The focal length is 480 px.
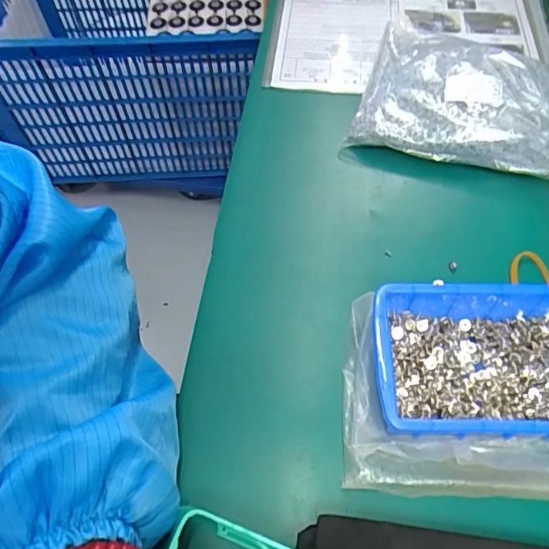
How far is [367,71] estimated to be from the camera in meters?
0.521

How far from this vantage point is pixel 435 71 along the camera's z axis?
45.7cm

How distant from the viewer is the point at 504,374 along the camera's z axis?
342mm

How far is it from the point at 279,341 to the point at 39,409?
17.7 centimetres

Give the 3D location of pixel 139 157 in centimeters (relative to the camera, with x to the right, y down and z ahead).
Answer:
(-31.7, -27.6, 114.2)

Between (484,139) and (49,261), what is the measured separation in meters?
0.366

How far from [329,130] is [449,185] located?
12.8cm

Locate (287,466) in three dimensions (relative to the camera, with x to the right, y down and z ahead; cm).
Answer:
(1.0, 13.8, 35.5)

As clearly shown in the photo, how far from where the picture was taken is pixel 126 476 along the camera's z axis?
0.240m

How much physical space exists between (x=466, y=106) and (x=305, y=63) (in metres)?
0.193

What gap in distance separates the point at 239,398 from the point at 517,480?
194 mm

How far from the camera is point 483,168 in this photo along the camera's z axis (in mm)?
436

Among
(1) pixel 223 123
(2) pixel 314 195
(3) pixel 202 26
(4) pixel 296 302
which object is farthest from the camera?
(1) pixel 223 123

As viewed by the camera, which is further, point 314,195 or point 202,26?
point 202,26

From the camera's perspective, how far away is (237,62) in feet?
3.075

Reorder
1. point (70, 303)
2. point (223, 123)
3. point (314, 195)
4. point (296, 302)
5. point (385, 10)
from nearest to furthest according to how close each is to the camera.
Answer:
1. point (70, 303)
2. point (296, 302)
3. point (314, 195)
4. point (385, 10)
5. point (223, 123)

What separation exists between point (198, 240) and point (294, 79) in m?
0.939

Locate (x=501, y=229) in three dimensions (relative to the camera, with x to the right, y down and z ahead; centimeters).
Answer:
(19.8, -3.9, 41.3)

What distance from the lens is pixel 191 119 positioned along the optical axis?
105.1cm

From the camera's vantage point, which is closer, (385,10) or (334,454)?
(334,454)

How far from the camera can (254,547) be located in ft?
0.994

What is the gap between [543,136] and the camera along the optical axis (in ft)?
1.370

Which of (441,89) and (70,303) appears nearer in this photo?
(70,303)
